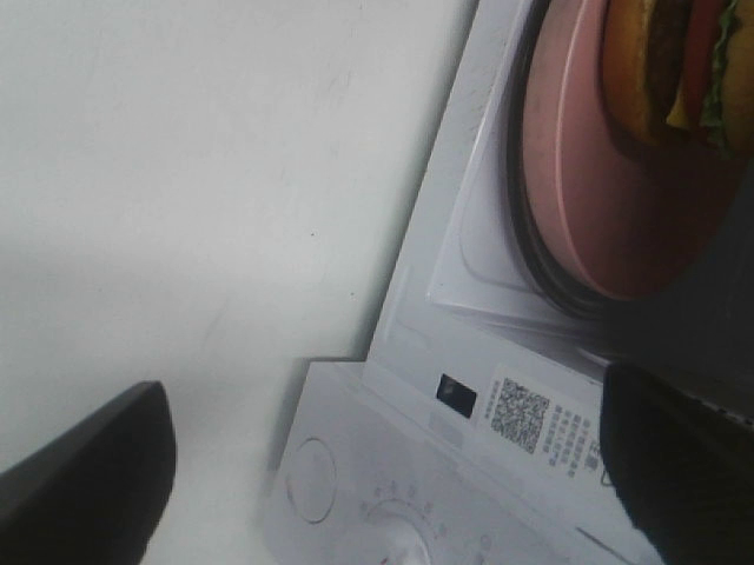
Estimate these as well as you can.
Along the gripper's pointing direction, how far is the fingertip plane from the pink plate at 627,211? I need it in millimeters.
about 211 mm
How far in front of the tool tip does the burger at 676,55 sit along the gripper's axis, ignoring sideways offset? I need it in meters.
about 0.178 m
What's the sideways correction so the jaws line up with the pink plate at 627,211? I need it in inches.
right: 5.6 in
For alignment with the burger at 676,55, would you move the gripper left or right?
right
